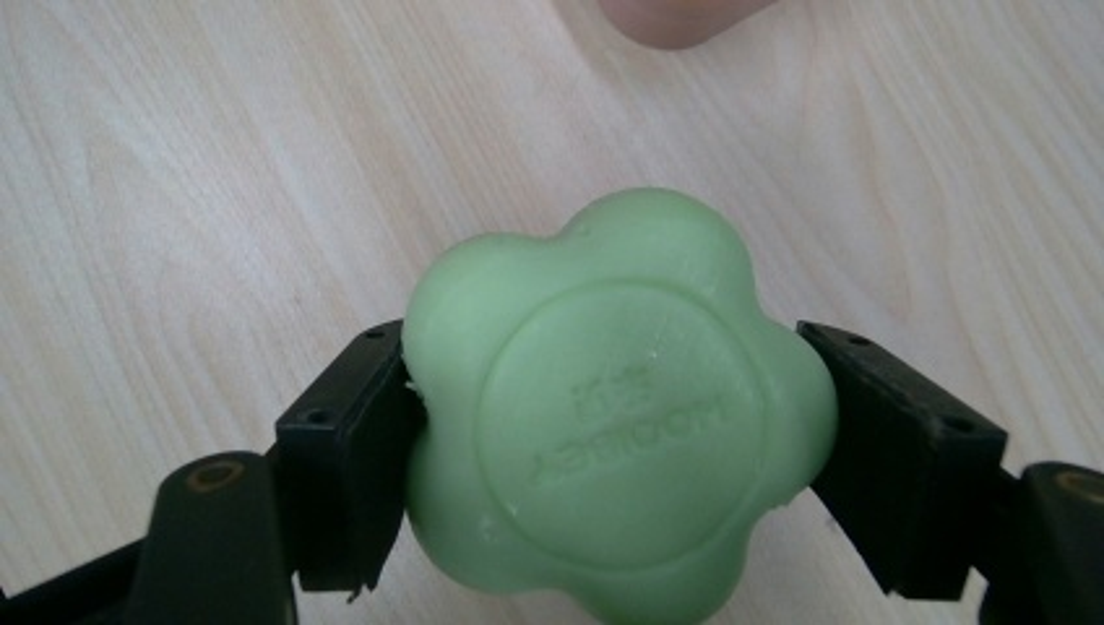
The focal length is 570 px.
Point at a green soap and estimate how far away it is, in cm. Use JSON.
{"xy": [631, 402], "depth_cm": 6.9}
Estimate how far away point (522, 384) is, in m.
0.070
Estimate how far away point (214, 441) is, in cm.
14.3
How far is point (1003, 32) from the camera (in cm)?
16.1
